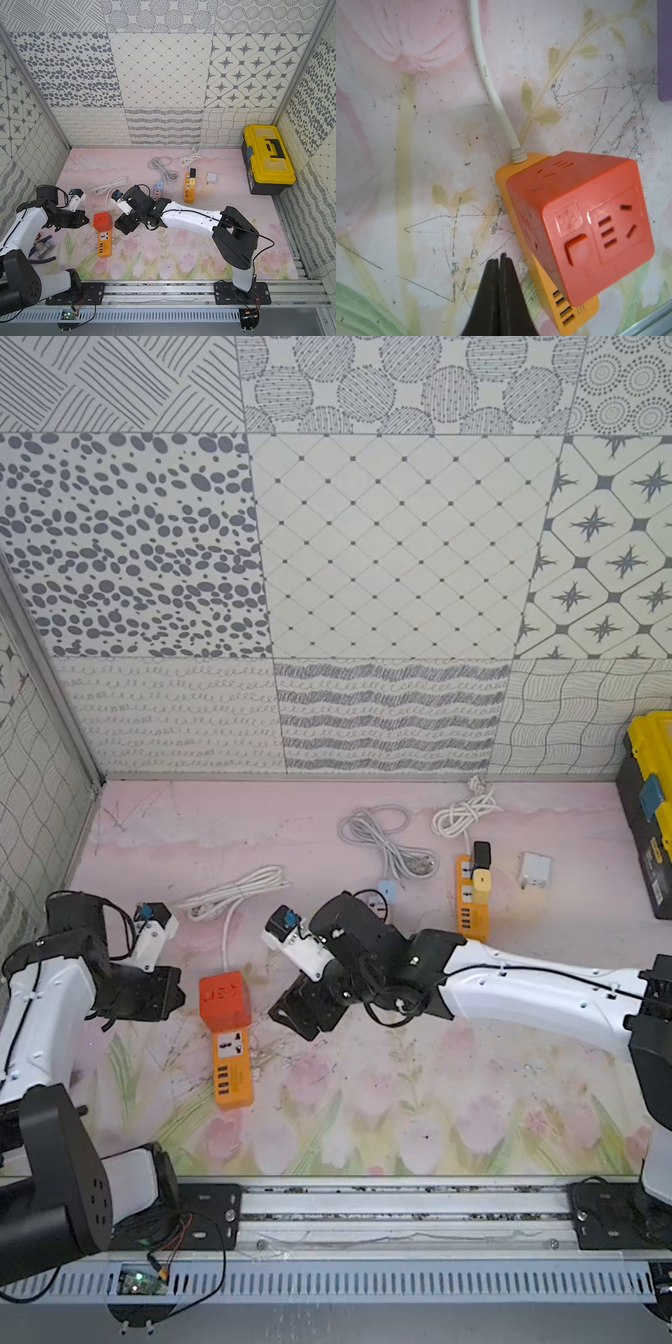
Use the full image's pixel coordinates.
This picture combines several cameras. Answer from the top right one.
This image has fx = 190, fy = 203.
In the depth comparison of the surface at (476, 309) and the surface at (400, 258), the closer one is the surface at (476, 309).
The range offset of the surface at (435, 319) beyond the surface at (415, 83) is 2.4 centimeters.
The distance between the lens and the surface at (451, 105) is 15.4 centimeters.
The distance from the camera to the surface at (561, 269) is 9.7 centimeters.
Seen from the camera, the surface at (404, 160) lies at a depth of 14.7 centimeters.
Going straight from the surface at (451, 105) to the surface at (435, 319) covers 17.5 centimeters.
